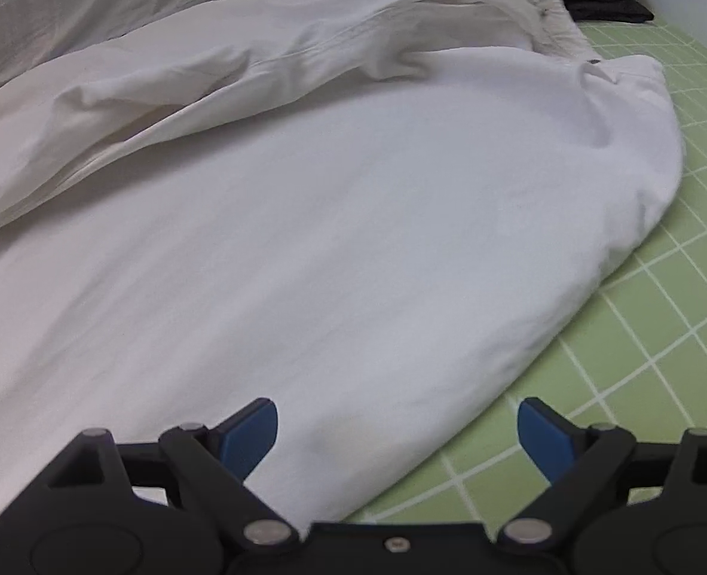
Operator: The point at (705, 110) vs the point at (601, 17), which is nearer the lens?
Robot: point at (705, 110)
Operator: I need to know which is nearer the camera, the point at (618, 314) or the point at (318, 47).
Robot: point at (618, 314)
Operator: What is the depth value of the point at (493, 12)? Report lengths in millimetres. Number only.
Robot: 309
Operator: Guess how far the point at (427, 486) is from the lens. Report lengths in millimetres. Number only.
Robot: 167
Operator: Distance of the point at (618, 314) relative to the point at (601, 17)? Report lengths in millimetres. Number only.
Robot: 420
